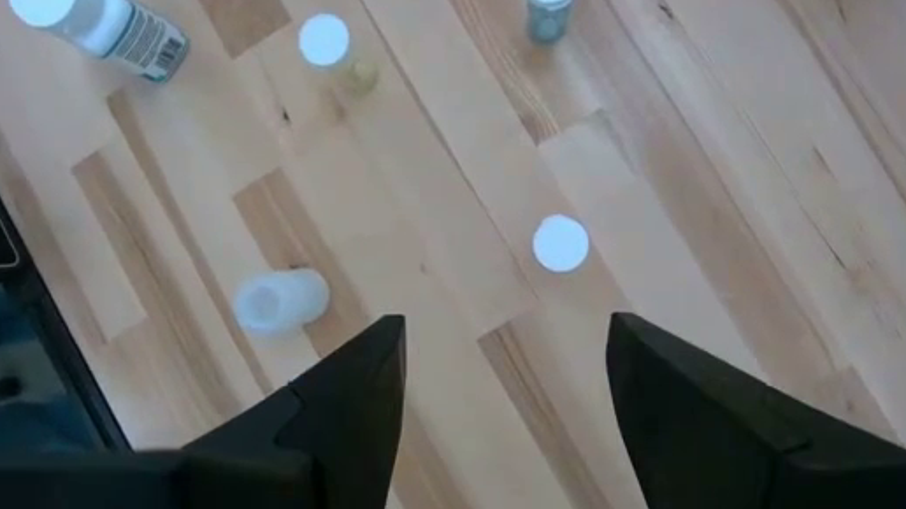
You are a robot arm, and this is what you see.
Question: How far should I advance the hand so its fingertips are level with the small white-capped bottle at (325, 34)?
Answer: roughly 8 in

Question: Check the wrist cam and decide if the hand goes up or down to aim at the small white-capped bottle at (325, 34).
Answer: up

Question: distance left right from fingers to the small white-capped bottle at (325, 34)?
Answer: left 3 in

